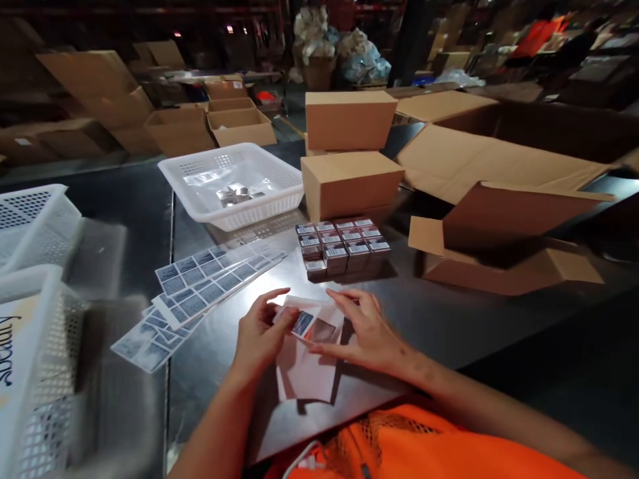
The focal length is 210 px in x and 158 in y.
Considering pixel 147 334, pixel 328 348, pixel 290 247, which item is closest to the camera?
pixel 328 348

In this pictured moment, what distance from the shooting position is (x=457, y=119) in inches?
27.25

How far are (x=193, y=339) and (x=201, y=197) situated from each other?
48.7 cm

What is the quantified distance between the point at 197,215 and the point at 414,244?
45.3 centimetres

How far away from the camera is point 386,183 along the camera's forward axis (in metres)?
0.41

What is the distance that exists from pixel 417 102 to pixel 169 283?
1.02 metres

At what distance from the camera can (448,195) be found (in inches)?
19.21

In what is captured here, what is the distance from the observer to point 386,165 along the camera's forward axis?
1.335 ft

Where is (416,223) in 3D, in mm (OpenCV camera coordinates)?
(196, -45, 431)

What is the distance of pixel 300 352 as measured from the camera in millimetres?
308

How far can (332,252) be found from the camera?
0.39 meters

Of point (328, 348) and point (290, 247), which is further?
point (290, 247)

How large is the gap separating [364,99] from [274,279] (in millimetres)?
1370

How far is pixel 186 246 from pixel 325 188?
414mm

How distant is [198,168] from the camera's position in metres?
0.69

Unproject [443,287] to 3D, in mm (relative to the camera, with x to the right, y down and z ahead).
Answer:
(259, 131, 450)

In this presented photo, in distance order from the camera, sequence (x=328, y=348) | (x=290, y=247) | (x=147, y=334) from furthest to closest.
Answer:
(x=290, y=247), (x=147, y=334), (x=328, y=348)

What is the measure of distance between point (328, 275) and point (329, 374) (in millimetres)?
209

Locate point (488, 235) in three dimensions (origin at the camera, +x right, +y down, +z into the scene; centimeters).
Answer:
(32.6, -1.1, 41.5)

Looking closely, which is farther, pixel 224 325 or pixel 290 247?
pixel 290 247

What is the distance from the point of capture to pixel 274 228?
0.58 meters

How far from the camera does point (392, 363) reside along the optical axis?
262mm
